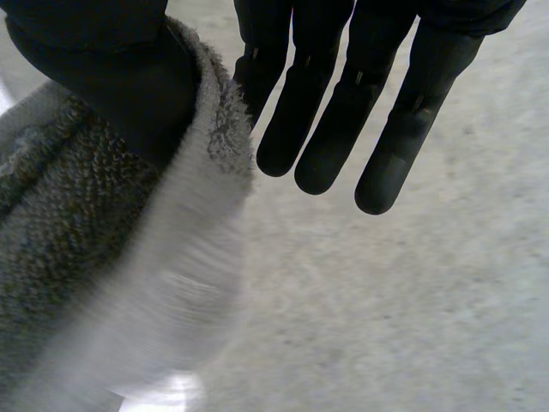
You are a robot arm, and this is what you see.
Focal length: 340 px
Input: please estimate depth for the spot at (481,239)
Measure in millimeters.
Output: It's 579mm away.
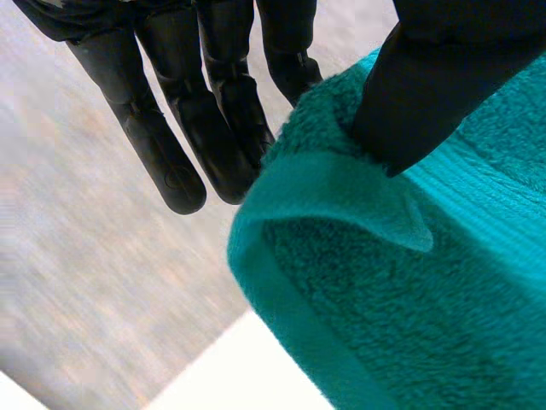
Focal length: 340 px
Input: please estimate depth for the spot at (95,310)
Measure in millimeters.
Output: It's 520mm away.
